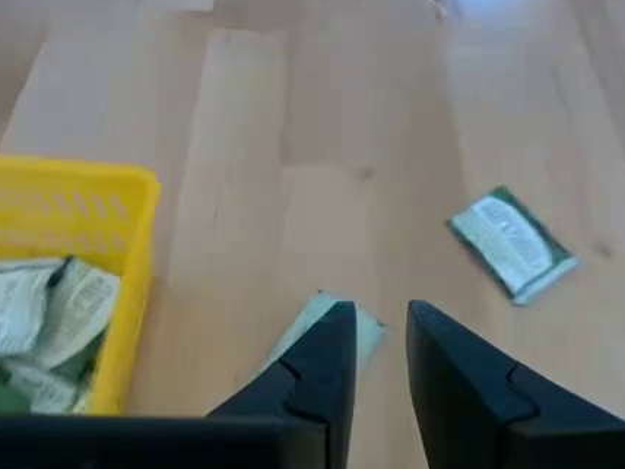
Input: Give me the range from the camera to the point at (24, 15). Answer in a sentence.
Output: From where the picture was taken, the point at (24, 15) is about 28.6 cm away.
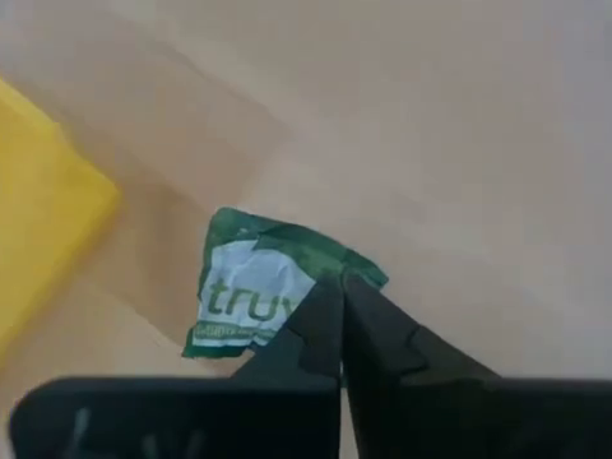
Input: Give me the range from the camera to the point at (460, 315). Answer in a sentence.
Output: From where the picture was taken, the point at (460, 315) is about 14.7 cm away.
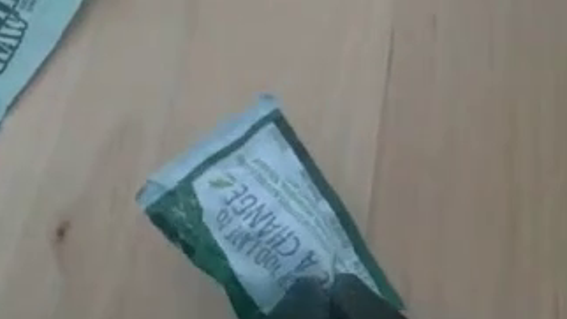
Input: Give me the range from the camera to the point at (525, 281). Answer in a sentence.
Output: From where the picture was taken, the point at (525, 281) is about 9.6 cm away.
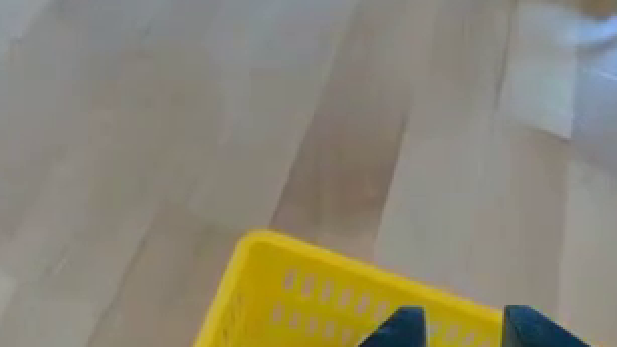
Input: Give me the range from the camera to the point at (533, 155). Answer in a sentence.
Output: From where the picture was taken, the point at (533, 155) is about 34.8 cm away.
